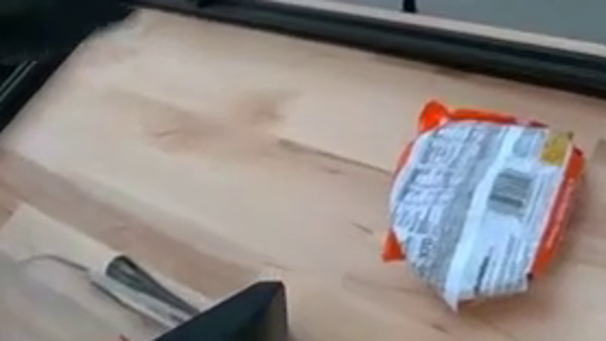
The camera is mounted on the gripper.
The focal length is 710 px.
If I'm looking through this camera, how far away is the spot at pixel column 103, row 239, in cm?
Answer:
It's 58.0 centimetres away.
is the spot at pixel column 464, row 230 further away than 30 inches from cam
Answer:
No.
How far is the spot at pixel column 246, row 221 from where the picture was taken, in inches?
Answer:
20.6 inches.
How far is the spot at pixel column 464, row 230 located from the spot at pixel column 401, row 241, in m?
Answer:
About 0.036 metres, straight-line.
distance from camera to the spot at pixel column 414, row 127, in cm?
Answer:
Its depth is about 50.2 centimetres.
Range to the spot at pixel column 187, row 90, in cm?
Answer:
The camera is 64.7 centimetres from the spot at pixel column 187, row 90.
